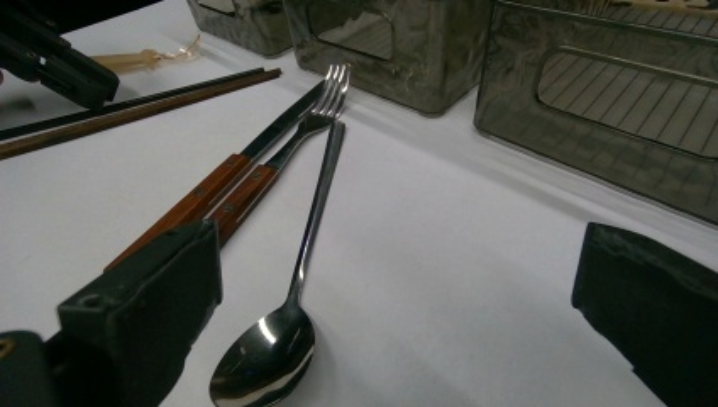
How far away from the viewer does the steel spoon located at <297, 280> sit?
6.7 inches
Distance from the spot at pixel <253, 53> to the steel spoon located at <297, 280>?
10.4 inches
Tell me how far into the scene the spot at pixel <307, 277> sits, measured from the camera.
6.8 inches
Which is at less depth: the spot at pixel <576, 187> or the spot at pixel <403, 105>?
the spot at pixel <576, 187>
